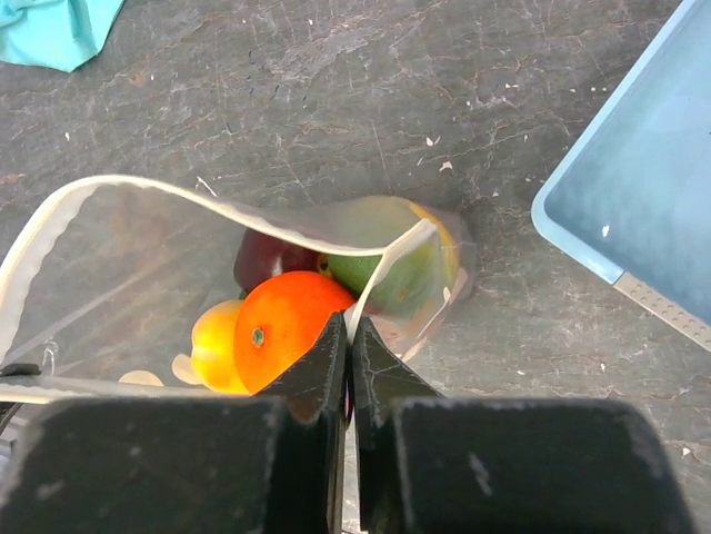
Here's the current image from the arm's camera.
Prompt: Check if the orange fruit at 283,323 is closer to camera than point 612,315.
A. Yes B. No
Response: A.

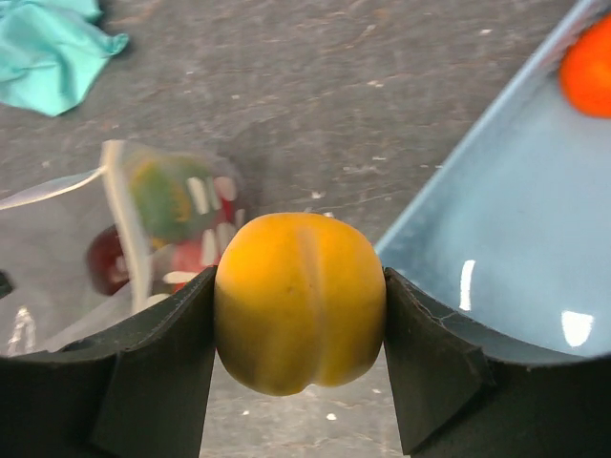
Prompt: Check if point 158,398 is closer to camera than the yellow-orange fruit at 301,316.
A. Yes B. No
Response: A.

